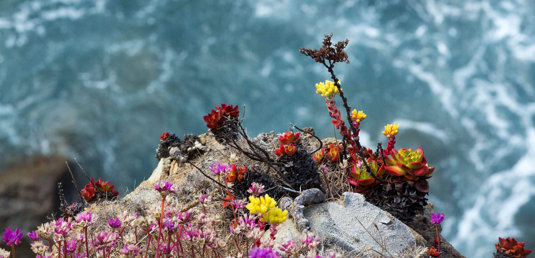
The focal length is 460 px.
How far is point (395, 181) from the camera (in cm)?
87.6
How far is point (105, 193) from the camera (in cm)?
112.1
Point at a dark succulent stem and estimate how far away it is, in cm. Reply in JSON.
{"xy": [349, 121], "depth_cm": 88.7}
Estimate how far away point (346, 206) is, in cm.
85.3
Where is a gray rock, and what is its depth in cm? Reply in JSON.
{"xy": [354, 227], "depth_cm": 82.1}
